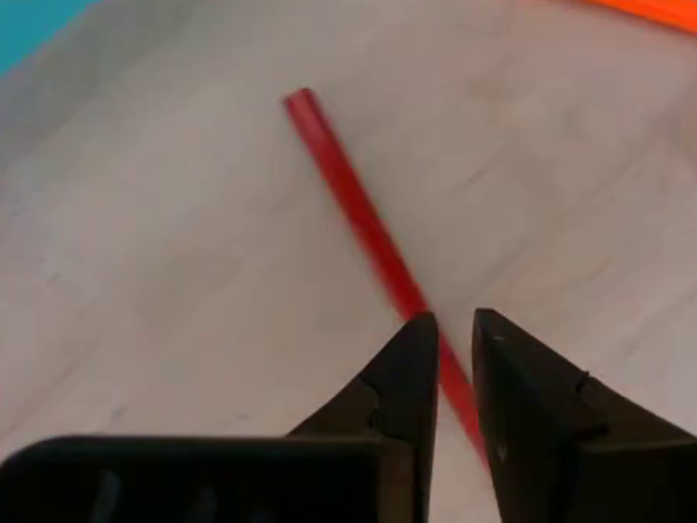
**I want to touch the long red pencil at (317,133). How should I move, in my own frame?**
1.1 inches left, 1.5 inches up, 1.2 inches forward

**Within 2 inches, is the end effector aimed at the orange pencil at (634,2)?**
no

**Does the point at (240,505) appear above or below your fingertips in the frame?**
below

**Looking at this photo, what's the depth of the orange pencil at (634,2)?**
around 5.1 inches

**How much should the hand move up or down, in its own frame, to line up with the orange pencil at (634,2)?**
2.7 inches up

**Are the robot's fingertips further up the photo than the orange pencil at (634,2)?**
no

